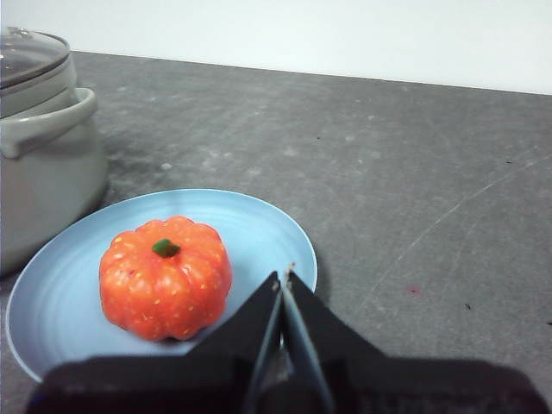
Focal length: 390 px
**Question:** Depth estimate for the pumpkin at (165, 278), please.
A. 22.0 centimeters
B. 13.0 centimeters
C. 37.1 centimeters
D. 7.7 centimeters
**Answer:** A

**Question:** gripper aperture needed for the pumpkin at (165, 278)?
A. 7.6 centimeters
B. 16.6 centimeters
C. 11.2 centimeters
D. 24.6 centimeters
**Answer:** A

